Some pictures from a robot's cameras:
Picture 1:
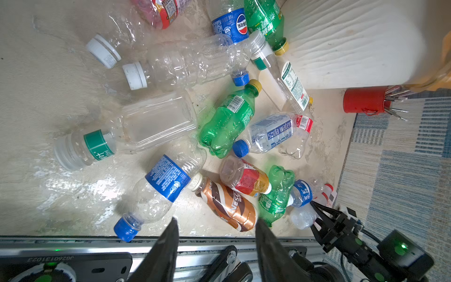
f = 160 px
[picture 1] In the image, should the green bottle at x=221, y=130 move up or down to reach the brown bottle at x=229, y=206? Down.
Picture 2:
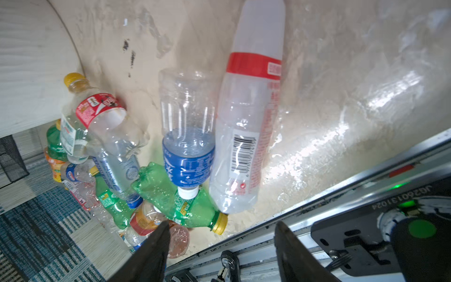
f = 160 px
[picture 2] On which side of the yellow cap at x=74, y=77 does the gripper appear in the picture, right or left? Right.
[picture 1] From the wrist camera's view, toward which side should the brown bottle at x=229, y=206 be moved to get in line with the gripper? Left.
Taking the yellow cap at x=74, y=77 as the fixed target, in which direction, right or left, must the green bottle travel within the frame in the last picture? Left.
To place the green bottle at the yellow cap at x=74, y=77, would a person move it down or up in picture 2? Up.
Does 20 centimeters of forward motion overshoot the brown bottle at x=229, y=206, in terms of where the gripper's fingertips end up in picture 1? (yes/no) Yes.
